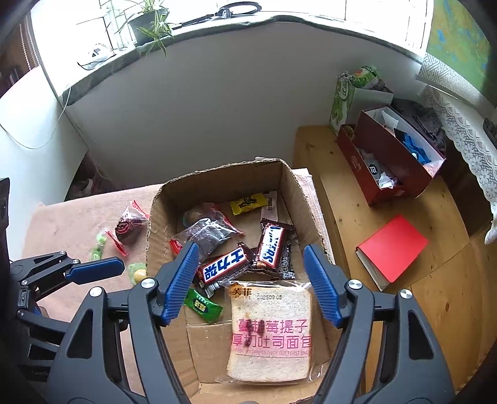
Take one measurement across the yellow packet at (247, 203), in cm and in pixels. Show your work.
True size ≈ 4.9 cm
Edges: (231, 208), (265, 198)
Size in the image = sqrt((265 - 231)^2 + (208 - 198)^2) = 35 px
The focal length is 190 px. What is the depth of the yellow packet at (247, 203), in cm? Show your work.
Distance = focal length * true size / size in the image = 190 * 4.9 / 35 = 26.6 cm
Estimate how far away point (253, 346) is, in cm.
13.8
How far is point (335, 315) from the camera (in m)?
0.06
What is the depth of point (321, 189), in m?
0.60
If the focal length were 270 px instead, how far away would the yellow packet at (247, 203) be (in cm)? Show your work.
Distance = focal length * true size / size in the image = 270 * 4.9 / 35 = 37.8 cm
